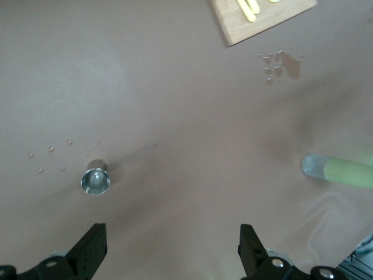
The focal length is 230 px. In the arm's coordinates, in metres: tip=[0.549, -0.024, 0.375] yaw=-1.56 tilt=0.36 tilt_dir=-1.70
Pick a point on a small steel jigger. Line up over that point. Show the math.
Small steel jigger: at (95, 180)
Spot straight below the gripper: (126, 149)
Gap right in the image ≈ -0.071 m
Gap up in the image ≈ -0.056 m
Image right, in the arm's axes = (cos(yaw), sin(yaw)) = (cos(-1.56), sin(-1.56)) = (0.011, -1.000)
Image up, in the arm's axes = (-sin(yaw), cos(yaw)) = (1.000, 0.011)
Move = gap right × image right + gap up × image up = -0.071 × (0.011, -1.000) + (-0.056) × (1.000, 0.011) = (-0.057, 0.070) m
Goal = tip + move = (0.549, -0.024) + (-0.057, 0.070) = (0.492, 0.046) m
Length of the move = √((-0.057)² + 0.070²) = 0.090 m
Lined up before moving (within 0.02 m)? 0.090 ≥ 0.02, so no
